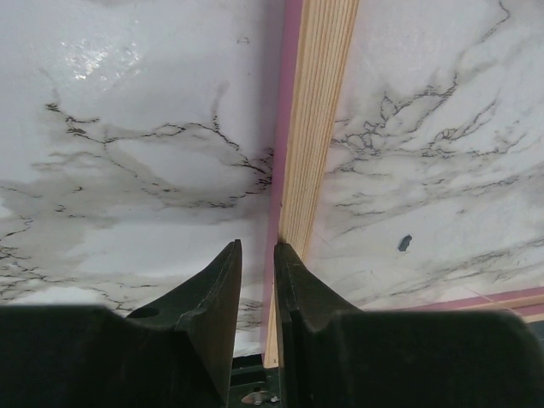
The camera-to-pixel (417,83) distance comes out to 5.1 in.
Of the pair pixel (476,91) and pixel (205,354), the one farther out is pixel (476,91).
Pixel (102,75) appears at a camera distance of 4.2 in.
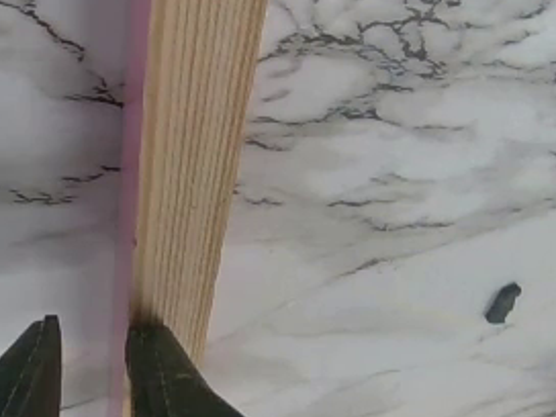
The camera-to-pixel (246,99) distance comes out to 5.0 in.
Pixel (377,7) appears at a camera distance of 5.3 in.
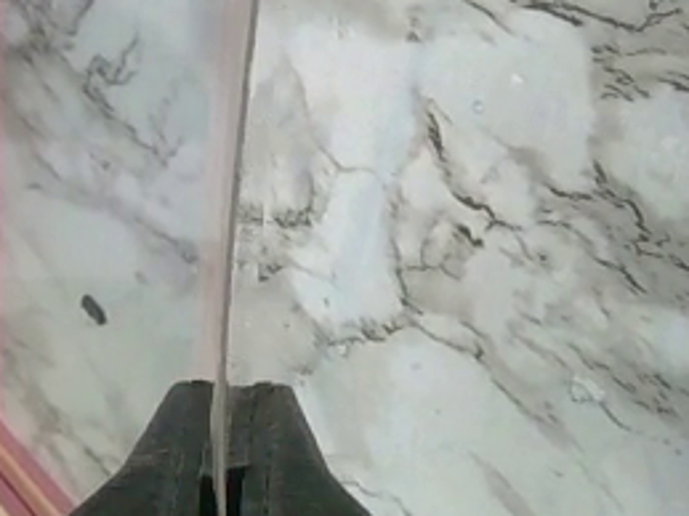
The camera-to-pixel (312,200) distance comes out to 9.5 in.
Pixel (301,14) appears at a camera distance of 9.2 in.
